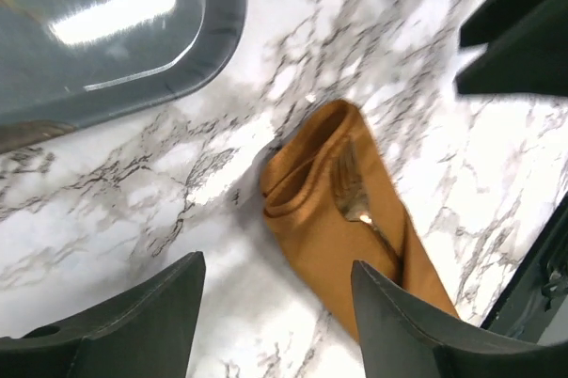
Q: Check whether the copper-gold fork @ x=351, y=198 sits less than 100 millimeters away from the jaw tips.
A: yes
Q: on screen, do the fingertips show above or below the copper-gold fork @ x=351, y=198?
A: below
